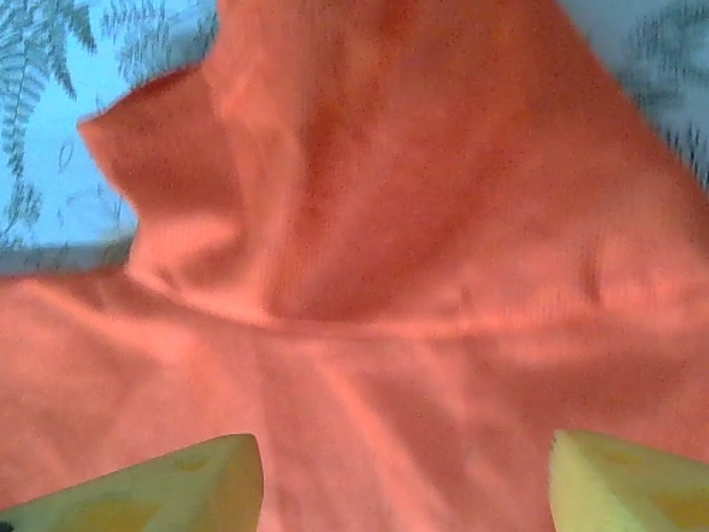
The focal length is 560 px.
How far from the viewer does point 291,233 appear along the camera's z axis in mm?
156

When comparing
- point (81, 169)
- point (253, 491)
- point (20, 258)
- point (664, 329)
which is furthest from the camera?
point (20, 258)

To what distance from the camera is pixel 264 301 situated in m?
0.17

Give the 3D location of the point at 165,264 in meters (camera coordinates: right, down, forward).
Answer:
(-0.058, -0.001, 0.175)

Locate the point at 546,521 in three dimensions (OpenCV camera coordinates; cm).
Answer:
(5.5, 7.3, 15.7)

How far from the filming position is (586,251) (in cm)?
13.0

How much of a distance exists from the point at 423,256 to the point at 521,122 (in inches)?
1.72

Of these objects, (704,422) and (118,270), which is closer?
(704,422)

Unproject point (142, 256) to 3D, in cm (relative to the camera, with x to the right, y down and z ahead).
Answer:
(-6.6, -0.3, 17.8)

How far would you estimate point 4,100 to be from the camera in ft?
0.72

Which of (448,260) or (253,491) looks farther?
(448,260)

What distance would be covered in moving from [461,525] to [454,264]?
83 mm

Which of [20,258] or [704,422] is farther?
[20,258]

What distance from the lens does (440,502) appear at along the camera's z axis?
0.561ft

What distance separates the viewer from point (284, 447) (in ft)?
0.63

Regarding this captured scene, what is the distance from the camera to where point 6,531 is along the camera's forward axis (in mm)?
67

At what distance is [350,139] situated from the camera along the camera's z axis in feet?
0.48

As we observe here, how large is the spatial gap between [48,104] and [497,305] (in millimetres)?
177

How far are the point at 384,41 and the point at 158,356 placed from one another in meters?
0.14

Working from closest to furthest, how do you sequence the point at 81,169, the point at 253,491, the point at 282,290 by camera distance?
1. the point at 253,491
2. the point at 282,290
3. the point at 81,169

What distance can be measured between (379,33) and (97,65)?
0.11m

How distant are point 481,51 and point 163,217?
0.10 m

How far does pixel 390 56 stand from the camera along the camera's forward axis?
13.8 centimetres
